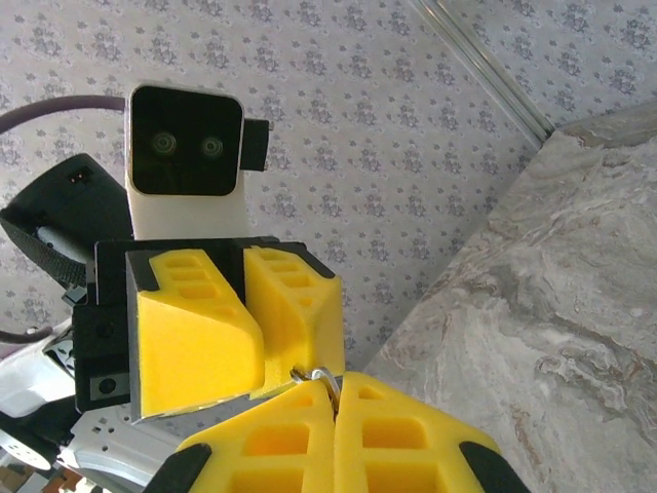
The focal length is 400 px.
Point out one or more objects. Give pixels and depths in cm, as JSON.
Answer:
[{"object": "key", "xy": [326, 376], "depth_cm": 9.1}]

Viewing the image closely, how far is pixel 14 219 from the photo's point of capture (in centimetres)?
20.1

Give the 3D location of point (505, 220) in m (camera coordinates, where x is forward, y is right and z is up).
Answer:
(0.688, 0.303, 0.046)

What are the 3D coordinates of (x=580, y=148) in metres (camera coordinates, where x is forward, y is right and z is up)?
(0.660, 0.417, 0.164)

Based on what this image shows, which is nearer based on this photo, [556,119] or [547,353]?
[547,353]

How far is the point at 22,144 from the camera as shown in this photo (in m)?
0.63

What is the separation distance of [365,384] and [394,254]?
2.365 ft

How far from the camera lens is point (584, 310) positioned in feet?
1.43

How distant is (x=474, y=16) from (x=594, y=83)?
0.24 meters

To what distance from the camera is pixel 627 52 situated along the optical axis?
0.59m

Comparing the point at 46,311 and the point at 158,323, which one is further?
the point at 46,311

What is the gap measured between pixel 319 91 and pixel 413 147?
20.9 cm

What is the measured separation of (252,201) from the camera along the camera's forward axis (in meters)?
0.72

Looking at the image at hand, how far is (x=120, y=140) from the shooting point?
2.175 feet

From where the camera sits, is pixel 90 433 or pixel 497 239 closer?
pixel 90 433

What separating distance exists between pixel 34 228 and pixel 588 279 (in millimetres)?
522

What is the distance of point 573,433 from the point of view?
35.6cm

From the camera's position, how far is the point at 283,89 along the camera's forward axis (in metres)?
0.72
